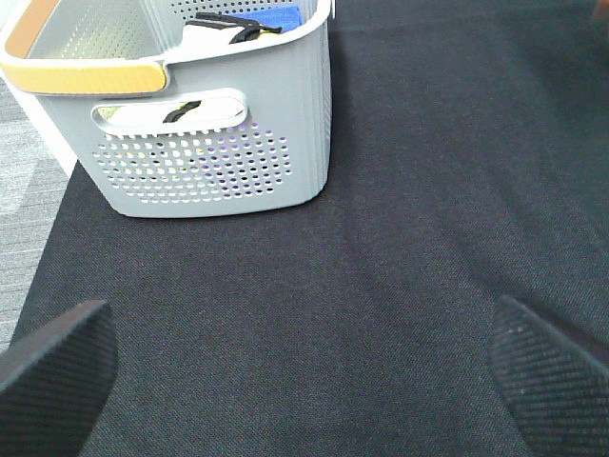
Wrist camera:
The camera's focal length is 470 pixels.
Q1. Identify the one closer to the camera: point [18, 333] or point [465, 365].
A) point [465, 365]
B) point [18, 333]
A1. A) point [465, 365]

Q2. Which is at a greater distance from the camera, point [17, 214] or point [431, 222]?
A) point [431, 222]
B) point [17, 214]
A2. B) point [17, 214]

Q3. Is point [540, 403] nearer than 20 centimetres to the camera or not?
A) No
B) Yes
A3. B) Yes

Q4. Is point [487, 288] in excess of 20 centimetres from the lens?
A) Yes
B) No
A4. A) Yes

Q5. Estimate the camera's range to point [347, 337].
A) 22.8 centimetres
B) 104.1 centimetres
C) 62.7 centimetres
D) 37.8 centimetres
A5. D) 37.8 centimetres

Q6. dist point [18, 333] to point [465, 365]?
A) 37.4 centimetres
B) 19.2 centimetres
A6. A) 37.4 centimetres

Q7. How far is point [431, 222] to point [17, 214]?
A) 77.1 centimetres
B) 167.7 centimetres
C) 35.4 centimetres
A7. B) 167.7 centimetres

